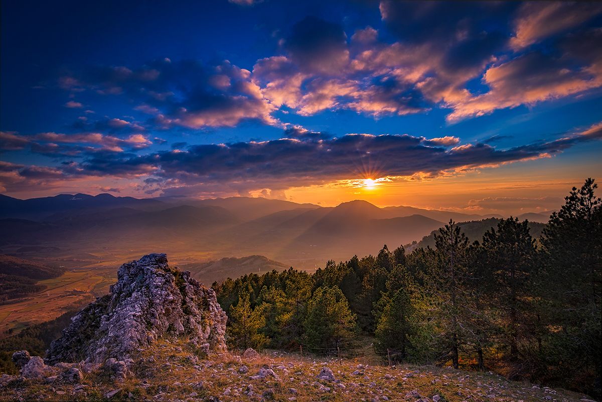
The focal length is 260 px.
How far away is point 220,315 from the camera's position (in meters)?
22.2

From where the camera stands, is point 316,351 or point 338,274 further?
point 338,274

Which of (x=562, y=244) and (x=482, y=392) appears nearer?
(x=482, y=392)

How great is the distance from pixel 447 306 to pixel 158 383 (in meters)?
24.4

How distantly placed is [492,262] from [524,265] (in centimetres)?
271

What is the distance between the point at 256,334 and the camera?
32812 mm

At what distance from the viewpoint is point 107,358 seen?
42.0 feet

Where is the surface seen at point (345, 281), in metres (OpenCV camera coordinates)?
(9.26, 16.60, 53.88)

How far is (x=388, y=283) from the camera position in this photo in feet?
129

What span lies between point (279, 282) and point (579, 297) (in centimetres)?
4857

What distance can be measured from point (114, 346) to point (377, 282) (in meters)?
42.8

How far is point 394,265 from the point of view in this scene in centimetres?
6050

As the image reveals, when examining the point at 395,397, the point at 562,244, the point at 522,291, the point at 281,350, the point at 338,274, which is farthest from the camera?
the point at 338,274

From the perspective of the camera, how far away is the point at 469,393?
43.6 ft

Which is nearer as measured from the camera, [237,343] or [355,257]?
[237,343]

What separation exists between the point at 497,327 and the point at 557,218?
425 inches

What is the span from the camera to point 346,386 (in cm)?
1235

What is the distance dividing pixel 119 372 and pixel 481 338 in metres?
26.9

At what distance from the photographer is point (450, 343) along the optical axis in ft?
80.4

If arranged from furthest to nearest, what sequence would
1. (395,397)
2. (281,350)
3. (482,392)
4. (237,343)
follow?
(281,350) > (237,343) > (482,392) > (395,397)

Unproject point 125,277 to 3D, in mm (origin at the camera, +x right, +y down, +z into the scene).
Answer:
(-13618, 5886, 20234)

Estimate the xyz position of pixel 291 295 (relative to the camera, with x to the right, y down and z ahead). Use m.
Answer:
(-1.71, 17.36, 48.22)

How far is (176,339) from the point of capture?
16453 millimetres
